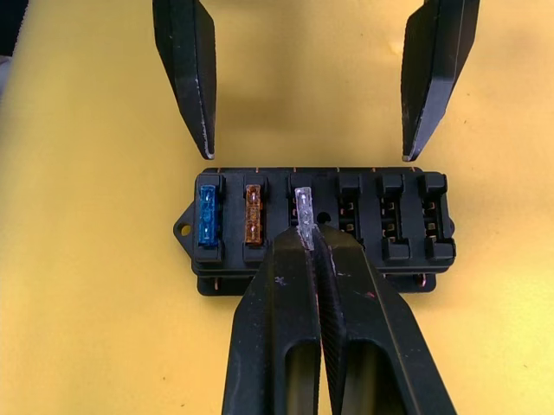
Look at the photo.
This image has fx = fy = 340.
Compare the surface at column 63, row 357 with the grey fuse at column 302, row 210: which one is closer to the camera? grey fuse at column 302, row 210
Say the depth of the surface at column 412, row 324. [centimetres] 6.2
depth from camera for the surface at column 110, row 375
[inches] 5.0
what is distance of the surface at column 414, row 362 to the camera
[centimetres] 5.6
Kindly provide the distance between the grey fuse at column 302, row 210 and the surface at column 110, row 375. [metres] 0.095
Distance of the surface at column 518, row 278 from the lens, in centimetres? 13.9
